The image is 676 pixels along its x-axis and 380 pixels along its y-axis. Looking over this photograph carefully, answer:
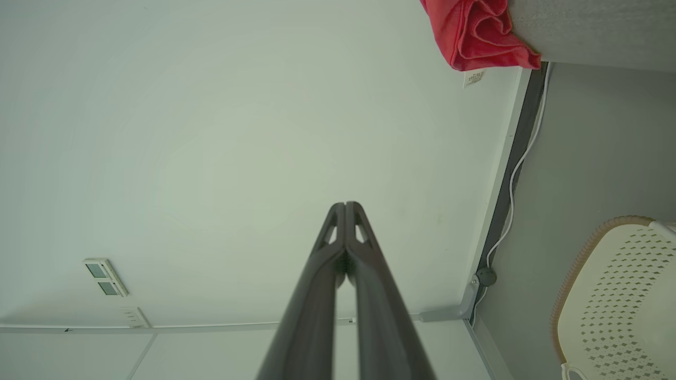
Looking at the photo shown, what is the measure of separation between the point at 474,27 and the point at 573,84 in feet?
1.29

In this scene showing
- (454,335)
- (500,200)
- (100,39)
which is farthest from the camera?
(454,335)

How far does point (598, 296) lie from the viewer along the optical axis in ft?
1.26

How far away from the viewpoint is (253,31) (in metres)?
0.50

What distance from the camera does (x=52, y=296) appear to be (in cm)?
83.4

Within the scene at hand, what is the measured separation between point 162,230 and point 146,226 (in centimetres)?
4.2

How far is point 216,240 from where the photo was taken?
29.18 inches

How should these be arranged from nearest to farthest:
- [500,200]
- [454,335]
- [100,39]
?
1. [100,39]
2. [500,200]
3. [454,335]

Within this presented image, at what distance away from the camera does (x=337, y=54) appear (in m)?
0.53

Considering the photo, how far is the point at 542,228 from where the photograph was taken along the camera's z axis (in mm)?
590

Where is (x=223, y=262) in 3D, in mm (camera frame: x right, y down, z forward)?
(-342, 221, 778)

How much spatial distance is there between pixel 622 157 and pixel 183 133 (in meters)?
0.84

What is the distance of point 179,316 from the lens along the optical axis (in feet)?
2.92

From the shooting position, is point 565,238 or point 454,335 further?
point 454,335

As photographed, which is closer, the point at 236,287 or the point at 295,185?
the point at 295,185

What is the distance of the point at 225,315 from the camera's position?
2.922 ft

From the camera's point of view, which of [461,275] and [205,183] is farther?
[461,275]

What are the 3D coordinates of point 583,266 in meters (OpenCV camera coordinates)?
(0.358, 0.113, 0.367)

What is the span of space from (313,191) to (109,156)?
50.0cm

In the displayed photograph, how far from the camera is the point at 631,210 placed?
0.39 metres

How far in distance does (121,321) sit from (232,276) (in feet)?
1.62

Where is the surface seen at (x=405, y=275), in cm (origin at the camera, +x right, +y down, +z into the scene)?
(21.7, 27.9, 83.5)

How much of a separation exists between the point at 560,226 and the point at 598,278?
19.4cm
